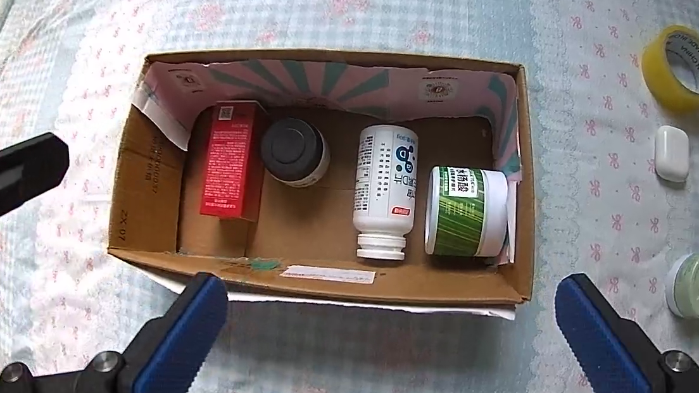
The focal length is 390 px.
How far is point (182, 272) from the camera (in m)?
0.24
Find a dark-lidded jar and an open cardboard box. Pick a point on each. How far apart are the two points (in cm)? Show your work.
Dark-lidded jar: at (294, 152), depth ~ 31.0 cm
Open cardboard box: at (320, 283), depth ~ 24.6 cm
Gap in the image plane ~ 9.4 cm
Depth gap = 31.0 - 24.6 = 6.4 cm
Straight-line distance = sqrt(gap in the image plane**2 + depth gap**2) = sqrt(9.4**2 + 6.4**2) = 11.4 cm
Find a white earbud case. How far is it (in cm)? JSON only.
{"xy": [673, 152], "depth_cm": 31.9}
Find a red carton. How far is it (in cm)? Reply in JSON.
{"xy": [230, 161], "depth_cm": 31.4}
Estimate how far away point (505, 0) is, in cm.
38.3
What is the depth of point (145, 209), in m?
0.29
